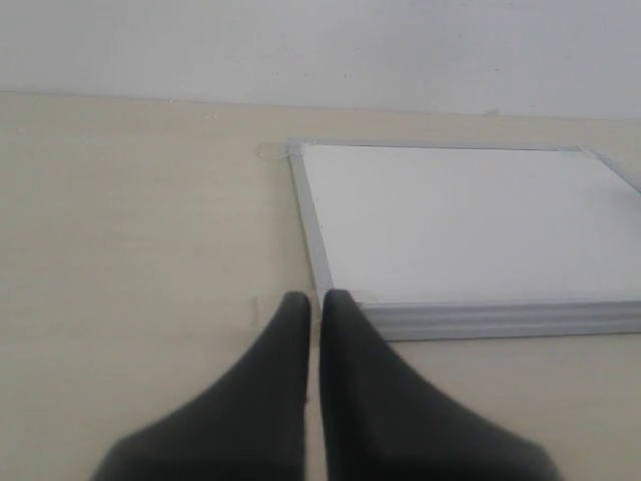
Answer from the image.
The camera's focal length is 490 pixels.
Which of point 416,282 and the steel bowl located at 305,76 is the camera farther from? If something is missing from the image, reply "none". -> none
Locate the whiteboard and estimate the distance from the camera (centimeters). If something is missing from the image, reply "none". -> 461,221, 48 cm
Give the depth of point 478,149 relative to the camera. -> 61 cm
Depth to point 288,45, please. -> 62 cm
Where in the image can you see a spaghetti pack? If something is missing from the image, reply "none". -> none
